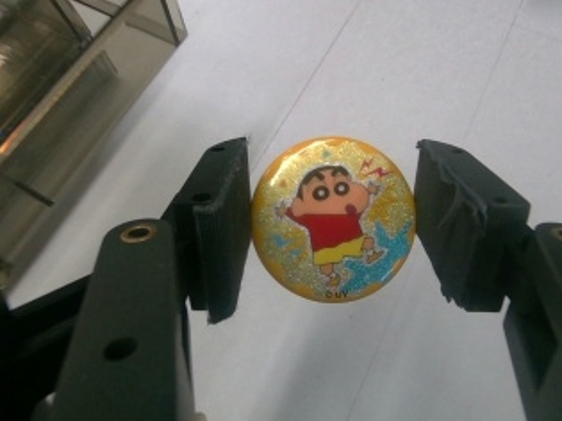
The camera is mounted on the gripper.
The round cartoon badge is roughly 4 centimetres across.
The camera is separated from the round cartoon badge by 9 centimetres.
